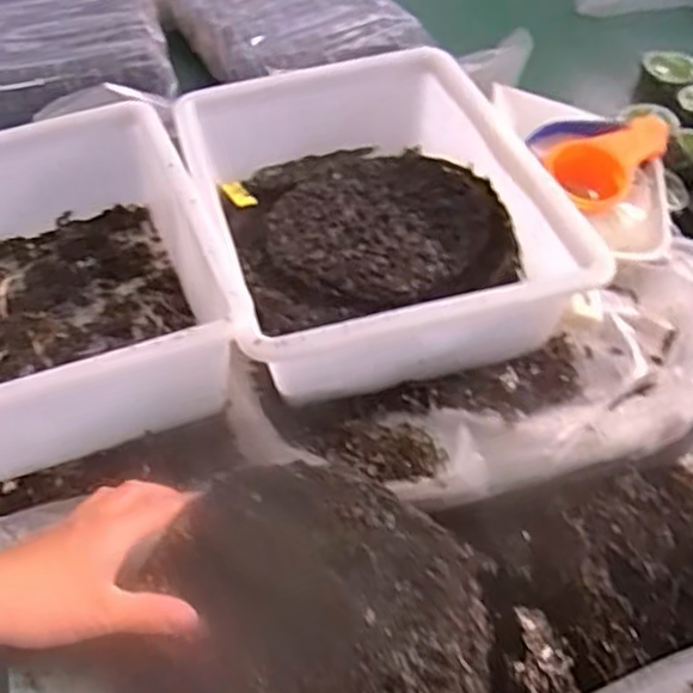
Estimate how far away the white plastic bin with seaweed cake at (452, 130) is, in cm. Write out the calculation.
Opposite edges: (236, 342), (613, 253)
True size ≈ 34.6 cm
Size in the image = √((613 − 236)² + (342 − 253)²) = 387 px
Focal length ≈ 770 px
Distance = focal length × true size ÷ size in the image = 770 × 34.6 ÷ 387 = 68.8 cm
